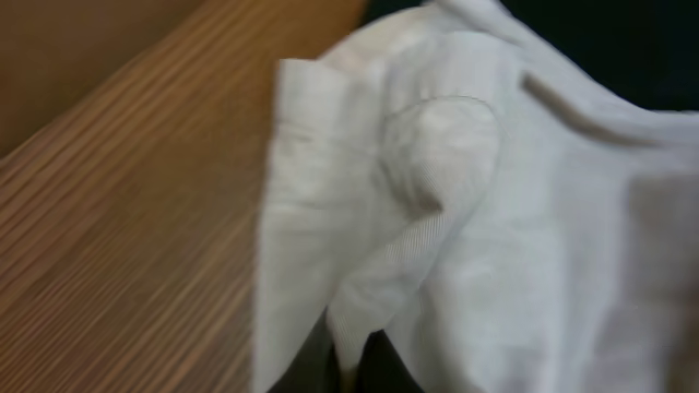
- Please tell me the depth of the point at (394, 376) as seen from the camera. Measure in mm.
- The point at (394, 376) sits about 60 millimeters away.
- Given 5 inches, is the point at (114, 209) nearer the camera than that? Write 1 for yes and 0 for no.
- 0
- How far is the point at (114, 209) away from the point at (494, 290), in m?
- I get 0.177 meters.
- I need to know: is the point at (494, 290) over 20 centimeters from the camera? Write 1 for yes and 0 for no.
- 0
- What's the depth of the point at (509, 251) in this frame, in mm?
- It's about 144 millimeters away.
